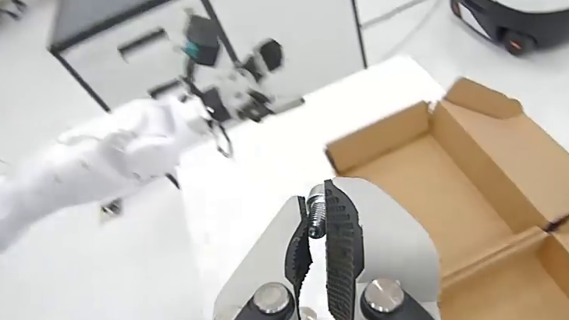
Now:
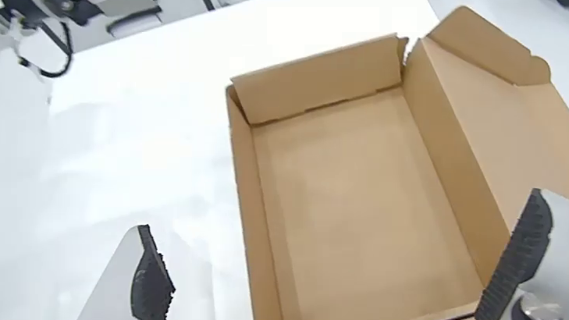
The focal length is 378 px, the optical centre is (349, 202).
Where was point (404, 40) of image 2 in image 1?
[428, 103]
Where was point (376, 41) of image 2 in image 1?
[412, 107]
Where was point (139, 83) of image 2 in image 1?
[245, 162]
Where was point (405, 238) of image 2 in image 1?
[461, 221]
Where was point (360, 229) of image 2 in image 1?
[431, 222]
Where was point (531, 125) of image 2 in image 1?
[519, 141]
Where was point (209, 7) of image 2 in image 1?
hidden
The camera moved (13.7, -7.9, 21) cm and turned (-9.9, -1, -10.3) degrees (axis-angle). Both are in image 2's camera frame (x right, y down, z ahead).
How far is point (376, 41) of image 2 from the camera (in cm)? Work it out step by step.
Match in image 1: (412, 107)
Lens distortion: small
With the camera's turn undone = (412, 107) rotated by (9.9, 1, 10.3) degrees = (446, 48)
Parallax in x = 446 - 376 = 70 px
Pixels from centre = 446 - 349 = 97 px
Depth = (focal length × move right - pixels from centre × move ahead) / parallax = (378 × 13.7 - 97 × 21) / 70 = (5178.6 - 2037) / 70 = 3141.6 / 70 = 44.9 cm
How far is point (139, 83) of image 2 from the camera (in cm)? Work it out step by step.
Match in image 1: (245, 162)
Lens distortion: small
With the camera's turn undone = (245, 162) rotated by (9.9, 1, 10.3) degrees = (263, 76)
Parallax in x = 263 - 139 = 124 px
Pixels from centre = 263 - 349 = -86 px
Depth = (focal length × move right - pixels from centre × move ahead) / parallax = (378 × 13.7 - (-86) × 21) / 124 = (5178.6 - (-1806)) / 124 = 6984.6 / 124 = 56.3 cm
